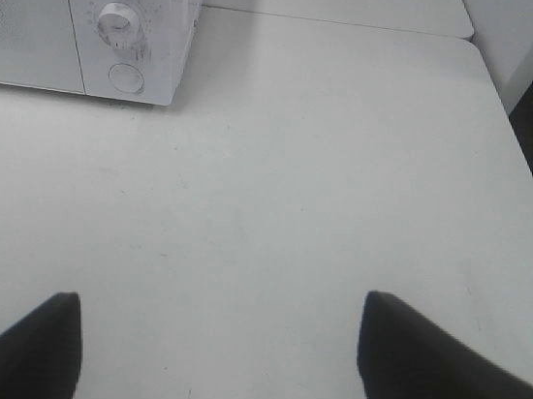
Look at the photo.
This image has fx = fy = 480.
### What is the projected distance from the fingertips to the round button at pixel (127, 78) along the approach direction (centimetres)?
Approx. 40.8 centimetres.

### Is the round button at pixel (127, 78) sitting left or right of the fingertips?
It's left for the round button at pixel (127, 78).

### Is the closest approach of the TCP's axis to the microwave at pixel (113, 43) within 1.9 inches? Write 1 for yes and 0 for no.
0

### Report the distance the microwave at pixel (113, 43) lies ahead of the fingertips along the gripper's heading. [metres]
Approx. 0.369 metres.

